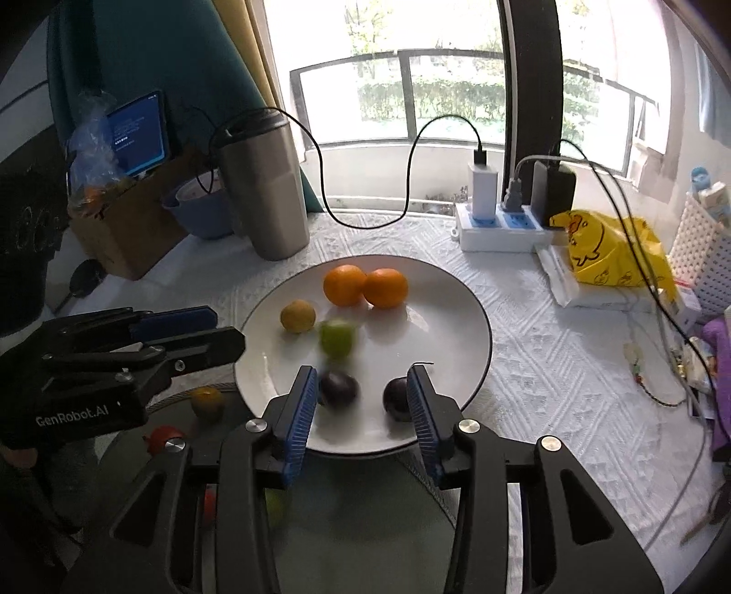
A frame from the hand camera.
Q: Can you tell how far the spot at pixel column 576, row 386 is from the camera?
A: Somewhere near 149 mm.
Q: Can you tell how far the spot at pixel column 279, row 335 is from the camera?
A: Somewhere near 214 mm.
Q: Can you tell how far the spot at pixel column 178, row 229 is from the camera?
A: Somewhere near 398 mm.
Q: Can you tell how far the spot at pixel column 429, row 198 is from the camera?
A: Somewhere near 1696 mm.
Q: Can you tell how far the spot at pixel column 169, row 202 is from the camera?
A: Somewhere near 337 mm.
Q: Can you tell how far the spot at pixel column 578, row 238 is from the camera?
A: Somewhere near 193 mm.
